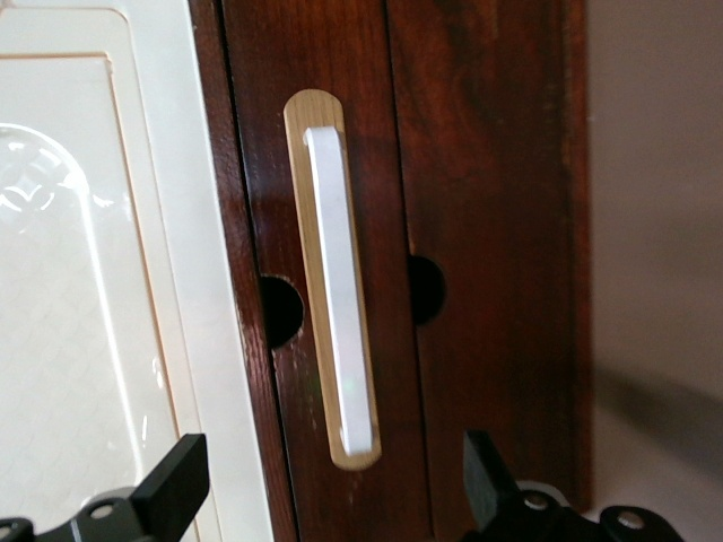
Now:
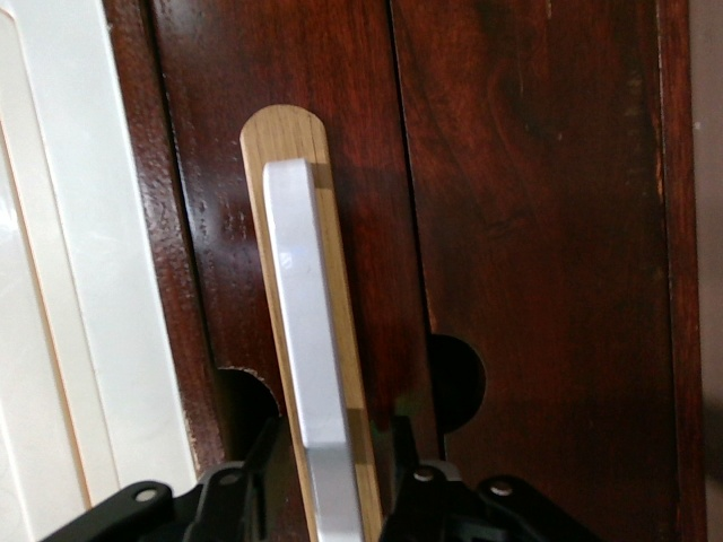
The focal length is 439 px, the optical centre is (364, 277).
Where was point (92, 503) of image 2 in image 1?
[166, 371]
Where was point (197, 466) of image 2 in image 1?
[244, 346]
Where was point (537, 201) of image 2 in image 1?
[484, 165]
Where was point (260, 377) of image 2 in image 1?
[291, 282]
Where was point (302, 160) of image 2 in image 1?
[332, 127]
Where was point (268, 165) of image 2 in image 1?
[309, 129]
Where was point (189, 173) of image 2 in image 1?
[245, 134]
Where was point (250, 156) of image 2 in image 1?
[290, 124]
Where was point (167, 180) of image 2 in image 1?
[231, 138]
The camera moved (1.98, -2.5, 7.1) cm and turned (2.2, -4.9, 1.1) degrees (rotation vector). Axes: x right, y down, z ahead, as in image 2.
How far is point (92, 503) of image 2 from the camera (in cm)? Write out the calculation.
In image 1: (166, 371)
Lens distortion: small
With the camera's turn undone = (166, 371) rotated by (-2.2, 4.9, -1.1) degrees = (210, 389)
Shift in x = 210 - 92 = 118 px
Pixels from centre = 210 - 364 = -154 px
Depth = (focal length * move right - pixels from centre * move ahead) / shift = (439 * 1.98 - (-154) * 7.1) / 118 = (869.22 - (-1093.4)) / 118 = 1962.62 / 118 = 16.6 cm
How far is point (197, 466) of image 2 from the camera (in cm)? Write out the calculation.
In image 1: (244, 346)
Lens distortion: small
With the camera's turn undone = (244, 346) rotated by (-2.2, 4.9, -1.1) degrees = (284, 364)
Shift in y = 364 - 466 = -102 px
Pixels from centre = 364 - 277 = 87 px
Depth = (focal length * move down - pixels from centre * move ahead) / shift = (439 * (-2.5) - 87 * 7.1) / (-102) = (-1097.5 - 617.7) / (-102) = -1715.2 / (-102) = 16.8 cm
